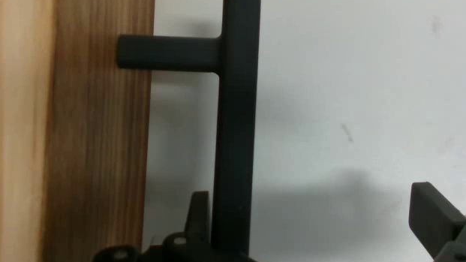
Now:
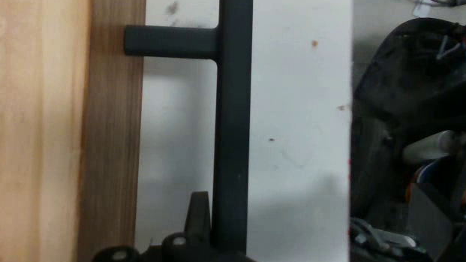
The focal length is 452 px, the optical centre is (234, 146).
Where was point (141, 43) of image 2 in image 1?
moved
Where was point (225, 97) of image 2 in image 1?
moved
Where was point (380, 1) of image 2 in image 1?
out of view
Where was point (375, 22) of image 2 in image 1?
out of view
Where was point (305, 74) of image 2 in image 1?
out of view
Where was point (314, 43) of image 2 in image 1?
out of view
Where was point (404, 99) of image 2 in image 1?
out of view
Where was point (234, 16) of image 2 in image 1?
moved
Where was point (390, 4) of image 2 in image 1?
out of view
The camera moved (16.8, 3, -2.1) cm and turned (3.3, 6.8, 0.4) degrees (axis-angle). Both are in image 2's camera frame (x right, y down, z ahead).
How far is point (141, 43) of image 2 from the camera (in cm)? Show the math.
Match in image 1: it moved, so can't triangulate
Depth by eye ≈ 18.3 cm
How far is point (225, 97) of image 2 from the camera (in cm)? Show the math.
Match in image 1: it moved, so can't triangulate
Depth by eye ≈ 17.1 cm
